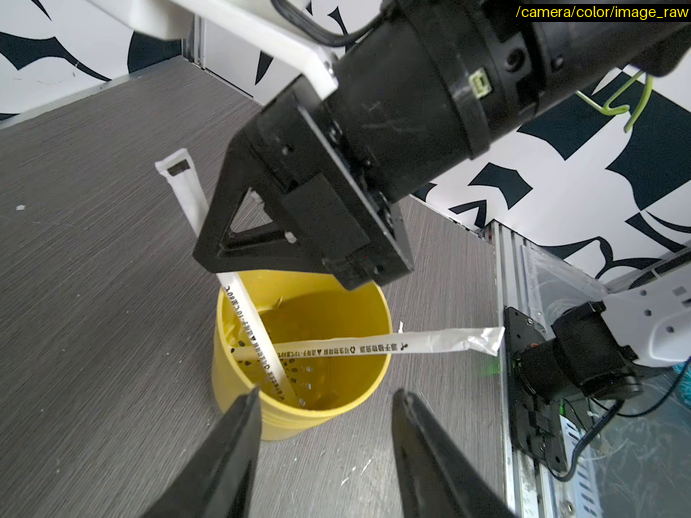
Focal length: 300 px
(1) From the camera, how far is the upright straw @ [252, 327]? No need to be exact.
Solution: about 18 cm
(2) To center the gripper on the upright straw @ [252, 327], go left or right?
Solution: left
